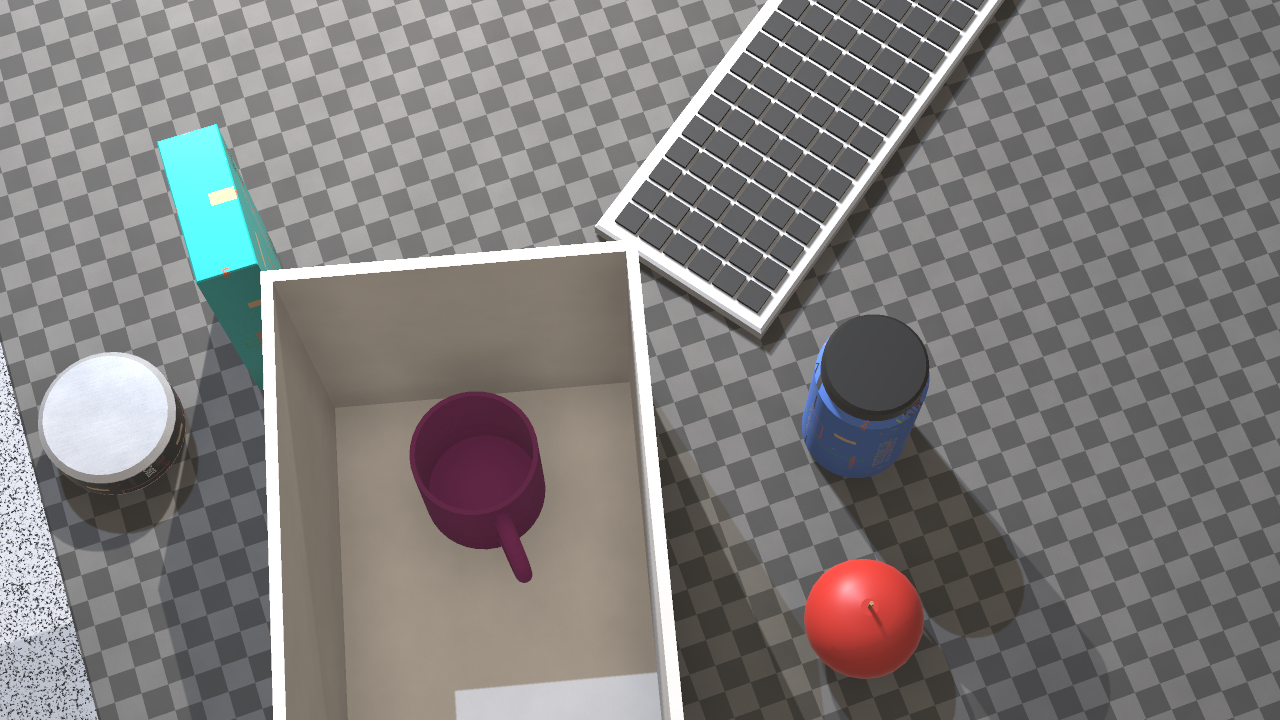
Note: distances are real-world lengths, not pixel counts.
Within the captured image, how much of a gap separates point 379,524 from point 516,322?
0.581 feet

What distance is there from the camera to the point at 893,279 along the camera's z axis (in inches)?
49.79

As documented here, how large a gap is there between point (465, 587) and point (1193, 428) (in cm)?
46.8

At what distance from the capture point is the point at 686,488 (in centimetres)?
121.9

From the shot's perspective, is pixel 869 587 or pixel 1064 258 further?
pixel 1064 258

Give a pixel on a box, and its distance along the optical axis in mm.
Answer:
(221,236), 1076 mm

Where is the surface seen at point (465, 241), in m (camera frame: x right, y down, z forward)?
(-0.114, -0.077, 1.275)

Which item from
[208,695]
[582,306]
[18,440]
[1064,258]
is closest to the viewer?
[582,306]

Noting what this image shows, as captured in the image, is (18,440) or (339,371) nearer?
(339,371)

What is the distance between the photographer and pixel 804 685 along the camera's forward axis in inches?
46.36

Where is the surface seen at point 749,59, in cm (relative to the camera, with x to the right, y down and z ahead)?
(7.3, -20.0, 129.9)

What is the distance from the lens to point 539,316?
111.4 cm

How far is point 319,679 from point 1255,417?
1.982 ft

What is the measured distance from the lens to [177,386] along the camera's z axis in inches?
48.91

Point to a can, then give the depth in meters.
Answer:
[111,423], 1.198 meters

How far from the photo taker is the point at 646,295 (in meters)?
1.262

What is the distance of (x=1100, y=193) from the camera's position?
1.284 m

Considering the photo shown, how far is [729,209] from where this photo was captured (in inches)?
49.85

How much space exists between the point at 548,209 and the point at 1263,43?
0.498m
